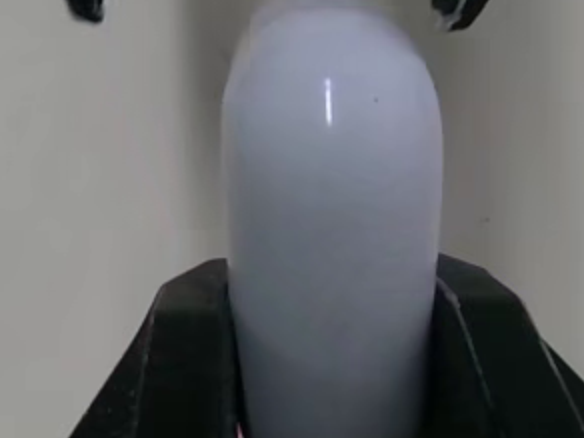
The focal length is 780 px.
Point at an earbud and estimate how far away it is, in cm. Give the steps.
Position in the image: (333, 113)
Opposite edges: (231, 244), (437, 244)
Size in pixels = 437 - 231 = 206 px
Physical size ≈ 2.0 cm
Distance = focal length * physical size / size in pixels = 780 * 2.0 / 206 = 7.6 cm
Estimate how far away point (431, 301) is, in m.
0.077
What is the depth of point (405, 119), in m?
0.072
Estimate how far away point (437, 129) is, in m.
0.077
